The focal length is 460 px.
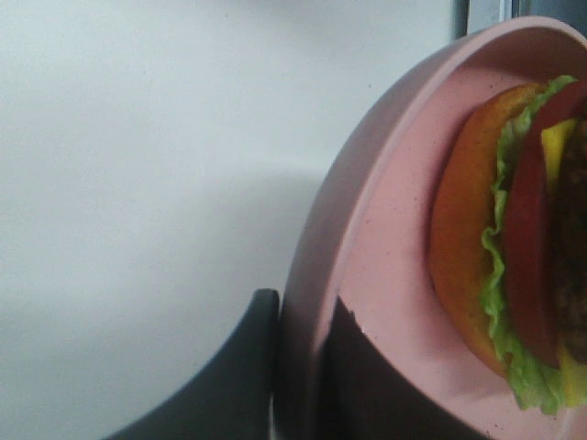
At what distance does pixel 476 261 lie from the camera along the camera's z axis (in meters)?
0.14

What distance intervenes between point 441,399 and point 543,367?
0.114ft

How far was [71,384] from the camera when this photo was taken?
21.5cm

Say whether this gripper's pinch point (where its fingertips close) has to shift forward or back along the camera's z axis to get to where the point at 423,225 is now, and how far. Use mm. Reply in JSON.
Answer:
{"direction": "forward", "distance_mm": 29}

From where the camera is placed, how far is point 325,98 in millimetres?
304

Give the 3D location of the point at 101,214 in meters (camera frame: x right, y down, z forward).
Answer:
(-0.092, 0.005, 0.220)

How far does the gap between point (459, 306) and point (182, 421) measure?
0.11 metres

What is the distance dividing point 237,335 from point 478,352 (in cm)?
9.2

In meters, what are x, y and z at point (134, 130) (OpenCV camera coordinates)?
(-0.079, -0.036, 0.228)

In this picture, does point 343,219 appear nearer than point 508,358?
Yes

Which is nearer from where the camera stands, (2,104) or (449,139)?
(449,139)

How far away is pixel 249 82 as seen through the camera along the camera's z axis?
0.27 metres

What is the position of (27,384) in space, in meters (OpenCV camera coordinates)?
(-0.118, 0.080, 0.204)

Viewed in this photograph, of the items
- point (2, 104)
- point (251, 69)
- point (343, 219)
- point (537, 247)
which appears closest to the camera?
point (343, 219)

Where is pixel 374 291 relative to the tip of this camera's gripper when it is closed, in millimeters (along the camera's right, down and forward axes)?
(24, -5, 17)

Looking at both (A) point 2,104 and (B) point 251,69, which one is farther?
(B) point 251,69

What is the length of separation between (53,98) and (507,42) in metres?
0.18

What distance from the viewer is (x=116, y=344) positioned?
0.746 ft

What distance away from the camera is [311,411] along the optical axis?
0.09 m

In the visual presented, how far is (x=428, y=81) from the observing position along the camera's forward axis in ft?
0.34

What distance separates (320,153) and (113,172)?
13.3 centimetres

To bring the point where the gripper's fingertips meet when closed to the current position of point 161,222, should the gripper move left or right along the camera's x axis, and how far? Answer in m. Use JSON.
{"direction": "left", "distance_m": 0.069}

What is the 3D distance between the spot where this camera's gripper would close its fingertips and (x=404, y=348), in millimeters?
46

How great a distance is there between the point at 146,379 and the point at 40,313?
0.206ft

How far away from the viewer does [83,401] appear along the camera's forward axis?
219 millimetres

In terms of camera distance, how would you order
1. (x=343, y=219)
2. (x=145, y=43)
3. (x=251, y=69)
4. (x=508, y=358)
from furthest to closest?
(x=251, y=69) > (x=145, y=43) > (x=508, y=358) > (x=343, y=219)

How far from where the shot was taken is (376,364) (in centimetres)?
8.3
